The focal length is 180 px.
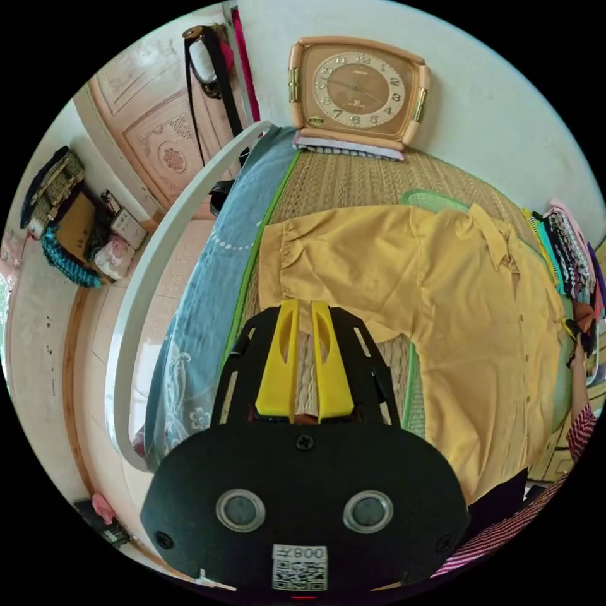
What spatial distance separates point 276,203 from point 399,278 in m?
0.323

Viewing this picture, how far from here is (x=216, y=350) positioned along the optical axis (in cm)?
29.5

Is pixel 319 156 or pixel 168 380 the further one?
pixel 319 156

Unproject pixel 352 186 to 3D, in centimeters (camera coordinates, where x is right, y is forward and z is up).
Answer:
(12.1, 39.3, 32.1)

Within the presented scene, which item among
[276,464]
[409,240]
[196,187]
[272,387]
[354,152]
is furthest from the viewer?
[354,152]

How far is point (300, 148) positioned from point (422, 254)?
1.605 ft

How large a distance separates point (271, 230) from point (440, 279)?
35.9 cm

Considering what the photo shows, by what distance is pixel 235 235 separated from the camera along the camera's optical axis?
0.358 m

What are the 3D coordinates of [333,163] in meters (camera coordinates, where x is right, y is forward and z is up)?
(0.081, 0.424, 0.436)

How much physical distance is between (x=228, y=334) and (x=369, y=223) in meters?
0.368

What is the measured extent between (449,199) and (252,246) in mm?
609

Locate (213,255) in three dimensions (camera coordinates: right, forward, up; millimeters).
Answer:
(-201, 345, 114)

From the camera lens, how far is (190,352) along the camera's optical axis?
0.293m

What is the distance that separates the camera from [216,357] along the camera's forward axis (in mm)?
292

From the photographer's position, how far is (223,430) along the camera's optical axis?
4.8 cm

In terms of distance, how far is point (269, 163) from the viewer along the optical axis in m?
0.432

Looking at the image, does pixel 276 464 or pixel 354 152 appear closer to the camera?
pixel 276 464

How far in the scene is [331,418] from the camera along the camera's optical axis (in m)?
0.061

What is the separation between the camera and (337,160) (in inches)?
16.89

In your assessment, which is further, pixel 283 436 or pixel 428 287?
pixel 428 287

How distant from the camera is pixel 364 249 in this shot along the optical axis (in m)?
0.335

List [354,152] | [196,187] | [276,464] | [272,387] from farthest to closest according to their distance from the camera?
[354,152]
[196,187]
[272,387]
[276,464]

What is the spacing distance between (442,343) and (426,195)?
1.407 ft
